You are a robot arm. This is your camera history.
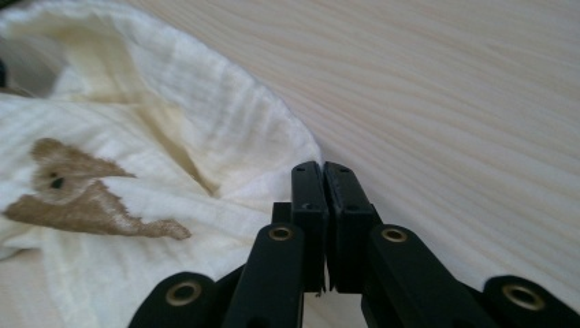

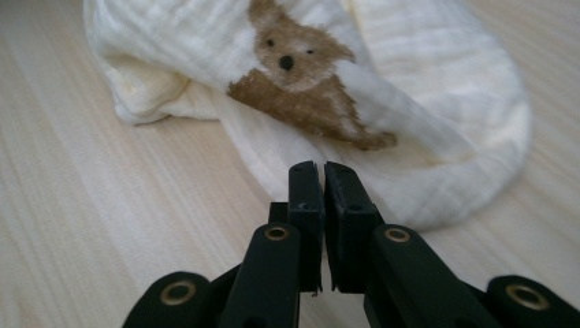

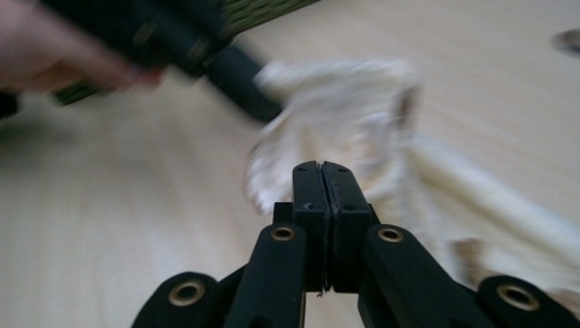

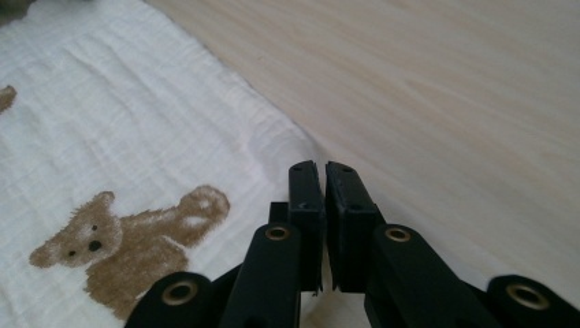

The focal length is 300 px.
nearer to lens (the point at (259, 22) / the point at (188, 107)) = point at (188, 107)
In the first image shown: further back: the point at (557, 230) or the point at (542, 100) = point at (542, 100)
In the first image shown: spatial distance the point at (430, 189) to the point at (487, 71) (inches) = 3.8
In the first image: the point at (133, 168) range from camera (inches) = 6.5
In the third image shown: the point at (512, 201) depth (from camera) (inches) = 7.5
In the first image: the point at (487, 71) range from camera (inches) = 7.4
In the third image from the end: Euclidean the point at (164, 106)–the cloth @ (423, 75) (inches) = 4.6
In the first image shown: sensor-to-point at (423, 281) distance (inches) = 2.1
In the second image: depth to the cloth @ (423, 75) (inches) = 5.1
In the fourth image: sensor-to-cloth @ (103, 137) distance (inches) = 6.5
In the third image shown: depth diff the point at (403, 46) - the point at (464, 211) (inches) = 4.2
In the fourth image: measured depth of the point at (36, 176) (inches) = 6.1
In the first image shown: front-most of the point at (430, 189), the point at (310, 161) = point at (310, 161)
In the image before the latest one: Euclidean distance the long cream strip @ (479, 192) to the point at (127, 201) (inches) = 9.9
